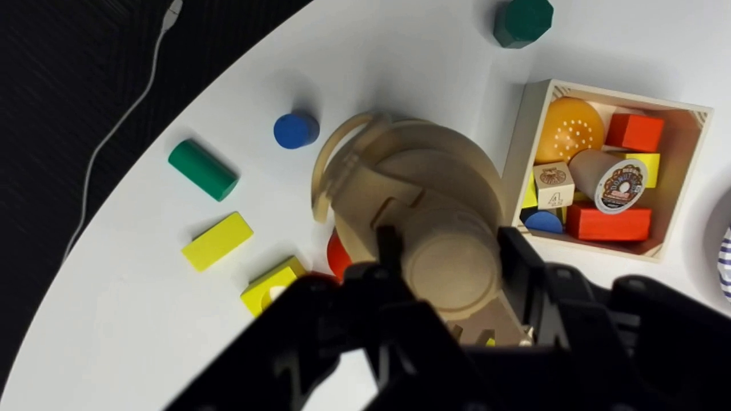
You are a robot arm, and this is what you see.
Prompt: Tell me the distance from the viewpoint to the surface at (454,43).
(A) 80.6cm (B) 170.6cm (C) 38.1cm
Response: (C) 38.1cm

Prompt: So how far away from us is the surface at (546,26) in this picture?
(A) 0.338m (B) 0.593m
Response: (A) 0.338m

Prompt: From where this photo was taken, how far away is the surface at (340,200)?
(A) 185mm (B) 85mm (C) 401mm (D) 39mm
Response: (A) 185mm

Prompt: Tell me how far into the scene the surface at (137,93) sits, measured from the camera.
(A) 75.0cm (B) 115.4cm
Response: (B) 115.4cm

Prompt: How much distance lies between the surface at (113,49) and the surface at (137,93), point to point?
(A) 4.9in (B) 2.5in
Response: (A) 4.9in

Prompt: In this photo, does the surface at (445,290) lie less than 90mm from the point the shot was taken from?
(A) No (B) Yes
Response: (A) No

